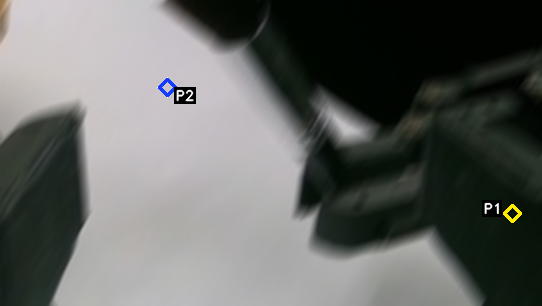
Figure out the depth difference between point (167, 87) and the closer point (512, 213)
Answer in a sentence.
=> Point (167, 87) sits deeper in the scene than point (512, 213), by 0.317 metres.
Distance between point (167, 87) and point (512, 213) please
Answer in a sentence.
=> The actual distance between point (167, 87) and point (512, 213) is close to 0.345 metres.
